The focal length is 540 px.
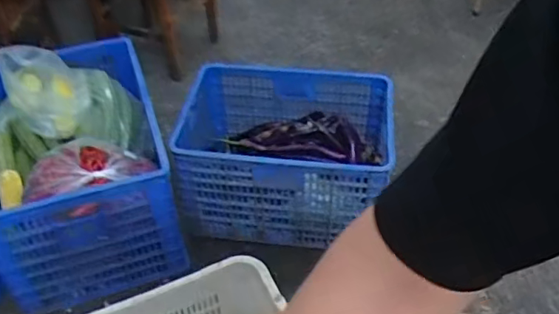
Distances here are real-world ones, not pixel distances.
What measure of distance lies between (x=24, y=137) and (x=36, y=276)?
389 millimetres

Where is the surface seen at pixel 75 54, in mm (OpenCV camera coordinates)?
(-677, -341, 1783)

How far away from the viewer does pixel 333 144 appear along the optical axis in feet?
5.753

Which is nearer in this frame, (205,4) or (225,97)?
(225,97)

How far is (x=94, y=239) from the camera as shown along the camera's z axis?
4.481 feet

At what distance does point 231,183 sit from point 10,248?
1.848 feet

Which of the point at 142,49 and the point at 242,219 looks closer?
the point at 242,219

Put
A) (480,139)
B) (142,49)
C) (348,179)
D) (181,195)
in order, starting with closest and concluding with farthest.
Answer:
(480,139)
(348,179)
(181,195)
(142,49)

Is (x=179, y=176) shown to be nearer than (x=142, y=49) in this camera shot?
Yes

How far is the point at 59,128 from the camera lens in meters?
1.516

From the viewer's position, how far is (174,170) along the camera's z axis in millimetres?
1462

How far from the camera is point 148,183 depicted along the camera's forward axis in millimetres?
1321

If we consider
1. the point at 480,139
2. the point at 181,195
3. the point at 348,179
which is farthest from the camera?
the point at 181,195

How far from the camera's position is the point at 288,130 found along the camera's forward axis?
5.777 ft

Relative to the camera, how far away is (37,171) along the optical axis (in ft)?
4.353

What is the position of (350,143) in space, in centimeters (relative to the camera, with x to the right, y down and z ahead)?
(23.2, -4.4, 176.2)

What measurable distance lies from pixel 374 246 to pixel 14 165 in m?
1.418

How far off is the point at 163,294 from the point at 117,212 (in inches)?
10.47

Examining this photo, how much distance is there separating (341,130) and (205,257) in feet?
1.938

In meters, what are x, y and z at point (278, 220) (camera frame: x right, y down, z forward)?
(-0.003, 0.184, 1.563)

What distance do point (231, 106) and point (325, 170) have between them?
19.21 inches

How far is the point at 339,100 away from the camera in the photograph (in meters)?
1.723

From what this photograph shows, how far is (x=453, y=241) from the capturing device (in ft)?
0.909
